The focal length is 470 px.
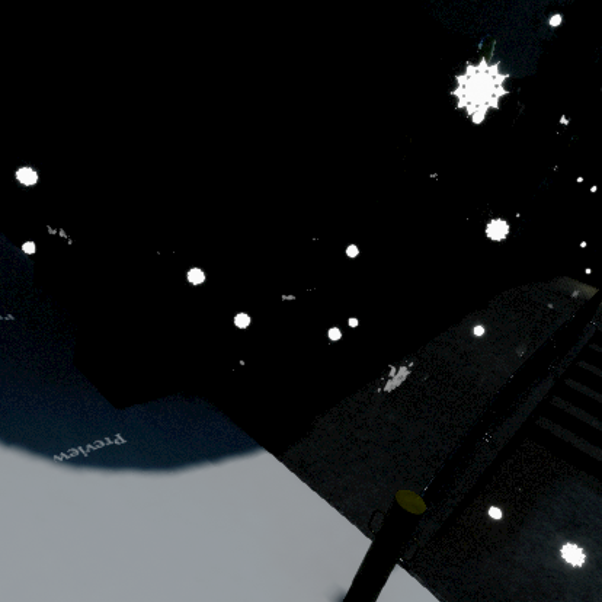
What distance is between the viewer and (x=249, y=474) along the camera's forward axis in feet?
14.5

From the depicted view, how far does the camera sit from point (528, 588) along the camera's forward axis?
164 inches

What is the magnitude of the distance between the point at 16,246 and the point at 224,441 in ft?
17.7

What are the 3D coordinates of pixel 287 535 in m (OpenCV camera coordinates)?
(-0.11, 2.04, 3.88)

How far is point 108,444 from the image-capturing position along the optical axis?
429 cm

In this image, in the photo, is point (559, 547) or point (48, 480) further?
point (559, 547)

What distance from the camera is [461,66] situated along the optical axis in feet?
25.2

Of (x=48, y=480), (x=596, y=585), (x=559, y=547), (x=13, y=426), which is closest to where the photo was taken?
(x=48, y=480)

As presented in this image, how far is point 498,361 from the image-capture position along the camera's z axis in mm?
7109

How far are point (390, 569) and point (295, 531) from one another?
3.61 ft

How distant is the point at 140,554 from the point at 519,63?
10204 millimetres

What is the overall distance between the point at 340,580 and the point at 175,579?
131 cm

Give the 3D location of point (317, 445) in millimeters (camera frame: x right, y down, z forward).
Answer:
(197, 1653, 5126)

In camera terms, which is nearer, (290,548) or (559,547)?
(290,548)

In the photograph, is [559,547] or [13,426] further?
[559,547]

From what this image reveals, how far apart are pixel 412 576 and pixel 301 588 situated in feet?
3.66

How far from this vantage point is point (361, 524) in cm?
433

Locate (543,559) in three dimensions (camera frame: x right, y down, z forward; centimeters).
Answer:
(253, 271, 460)

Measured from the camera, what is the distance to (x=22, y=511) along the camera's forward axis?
11.2 feet

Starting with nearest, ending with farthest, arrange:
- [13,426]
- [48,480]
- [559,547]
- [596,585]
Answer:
[48,480] < [13,426] < [596,585] < [559,547]

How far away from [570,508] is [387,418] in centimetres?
258

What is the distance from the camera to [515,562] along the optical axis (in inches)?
175

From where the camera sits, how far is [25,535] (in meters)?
3.25
